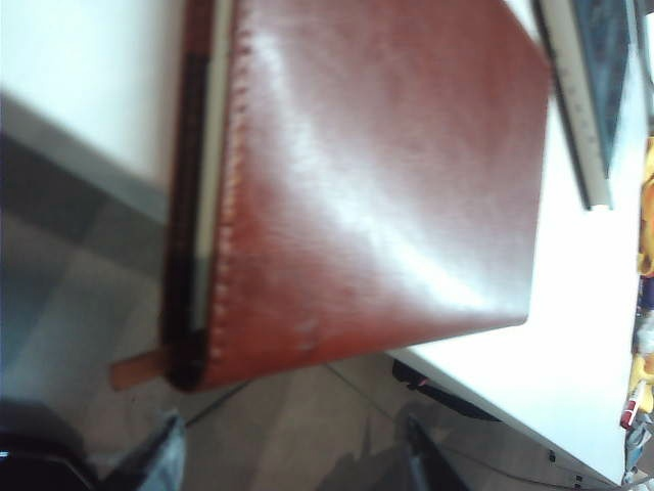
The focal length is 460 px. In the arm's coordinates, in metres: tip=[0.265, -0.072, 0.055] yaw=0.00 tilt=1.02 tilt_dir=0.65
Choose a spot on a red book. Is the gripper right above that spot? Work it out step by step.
Red book: pixel (377, 185)
Where the gripper would land: (251, 419)
Offset right in the image ≈ 0.042 m
Offset up in the image ≈ 0.058 m
Image right, in the arm's axes = (cos(yaw), sin(yaw)) = (cos(0.00), sin(0.00)) = (1.000, 0.000)
Image up, in the arm's axes = (-sin(yaw), cos(yaw)) = (0.000, 1.000)
Move = offset right · image right + offset up · image up = 0.042 · (1.000, 0.000) + 0.058 · (0.000, 1.000) = (0.042, 0.058) m
Goal = tip + move = (0.265, -0.072) + (0.042, 0.058) = (0.307, -0.014) m
Length of the move = √(0.042² + 0.058²) = 0.072 m
Lined up (within 0.02 m)? 0.072 ≥ 0.02, so no
